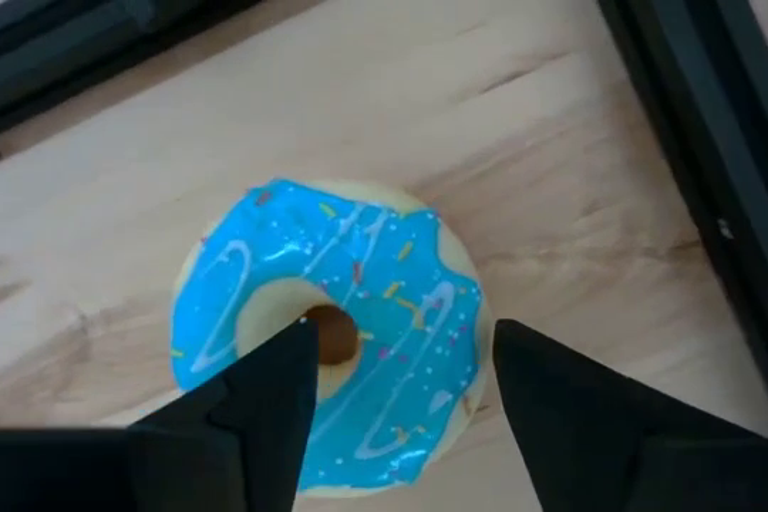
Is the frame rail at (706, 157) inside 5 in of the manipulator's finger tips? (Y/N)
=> Y
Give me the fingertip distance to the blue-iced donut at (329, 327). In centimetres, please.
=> about 2.2 cm
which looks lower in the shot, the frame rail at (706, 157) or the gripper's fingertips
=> the gripper's fingertips
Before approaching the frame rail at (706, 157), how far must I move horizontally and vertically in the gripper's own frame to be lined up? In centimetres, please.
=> 7.7 cm right, then 3.8 cm up
